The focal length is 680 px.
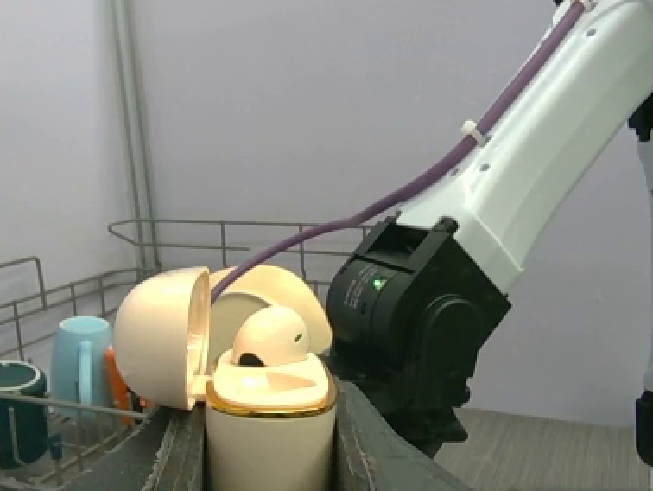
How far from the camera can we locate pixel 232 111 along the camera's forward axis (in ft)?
3.176

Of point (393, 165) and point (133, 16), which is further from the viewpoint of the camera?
point (133, 16)

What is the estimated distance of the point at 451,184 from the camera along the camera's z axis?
34.9 centimetres

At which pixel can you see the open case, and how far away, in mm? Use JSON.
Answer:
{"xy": [270, 490], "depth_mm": 103}

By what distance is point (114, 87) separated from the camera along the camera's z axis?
1.008 m

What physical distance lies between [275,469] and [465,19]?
0.794 meters

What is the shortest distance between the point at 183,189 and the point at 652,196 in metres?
0.715

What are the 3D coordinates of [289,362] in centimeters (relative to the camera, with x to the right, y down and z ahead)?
(-0.7, 2.2, 12.5)

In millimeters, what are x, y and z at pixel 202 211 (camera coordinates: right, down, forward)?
(-185, -49, 1015)

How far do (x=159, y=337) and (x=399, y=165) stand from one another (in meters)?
0.792

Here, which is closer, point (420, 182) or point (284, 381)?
point (284, 381)

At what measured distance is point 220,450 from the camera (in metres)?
0.105

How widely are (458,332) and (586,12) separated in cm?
18.6

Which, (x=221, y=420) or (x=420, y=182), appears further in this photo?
(x=420, y=182)

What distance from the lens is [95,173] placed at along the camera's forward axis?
0.977 metres

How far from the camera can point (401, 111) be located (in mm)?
867

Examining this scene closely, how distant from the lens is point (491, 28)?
811 mm

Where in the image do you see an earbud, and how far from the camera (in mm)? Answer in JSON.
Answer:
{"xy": [277, 337], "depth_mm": 129}

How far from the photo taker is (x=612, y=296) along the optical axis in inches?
31.30
